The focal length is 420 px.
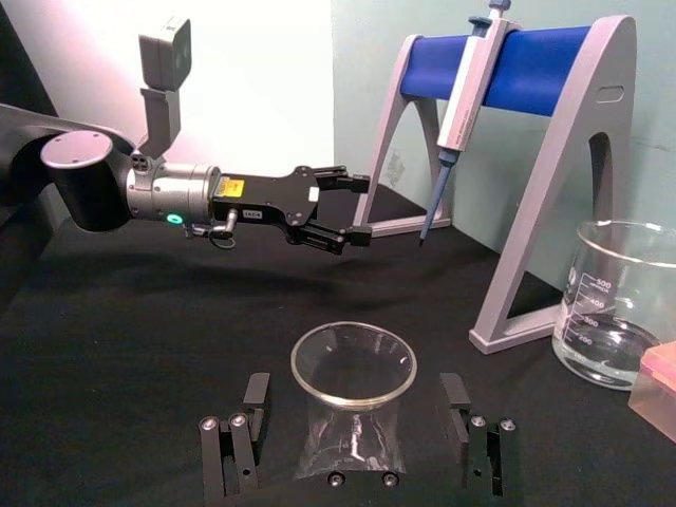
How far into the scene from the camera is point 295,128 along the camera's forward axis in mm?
1077

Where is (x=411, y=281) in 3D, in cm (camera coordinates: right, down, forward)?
(9.1, 3.3, 50.1)

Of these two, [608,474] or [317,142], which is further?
[317,142]

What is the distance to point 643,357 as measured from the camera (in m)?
0.303

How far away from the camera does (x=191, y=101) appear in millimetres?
980

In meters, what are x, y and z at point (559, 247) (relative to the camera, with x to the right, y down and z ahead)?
(0.259, -0.007, 0.479)

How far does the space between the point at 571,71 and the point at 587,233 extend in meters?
0.132

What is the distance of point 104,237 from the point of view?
24.91 inches

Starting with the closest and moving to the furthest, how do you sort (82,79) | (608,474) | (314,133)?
(608,474), (82,79), (314,133)

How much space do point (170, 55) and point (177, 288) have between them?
0.282 metres

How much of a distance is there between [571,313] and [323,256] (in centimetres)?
31.1

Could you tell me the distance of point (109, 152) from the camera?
1.201ft

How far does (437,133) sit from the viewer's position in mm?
593

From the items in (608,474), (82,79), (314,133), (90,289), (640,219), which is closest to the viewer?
(608,474)

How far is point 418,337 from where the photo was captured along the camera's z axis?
15.80 inches

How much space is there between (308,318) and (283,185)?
0.139m

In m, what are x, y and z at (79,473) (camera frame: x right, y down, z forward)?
(-0.169, 0.145, 0.272)

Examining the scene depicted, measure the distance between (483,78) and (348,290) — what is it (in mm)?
258

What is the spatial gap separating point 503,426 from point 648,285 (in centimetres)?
23.5

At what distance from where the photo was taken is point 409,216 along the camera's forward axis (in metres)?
0.715

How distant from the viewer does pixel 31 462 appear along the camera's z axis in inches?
11.02

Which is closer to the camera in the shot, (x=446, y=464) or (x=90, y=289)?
(x=446, y=464)

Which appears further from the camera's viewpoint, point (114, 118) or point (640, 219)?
point (114, 118)
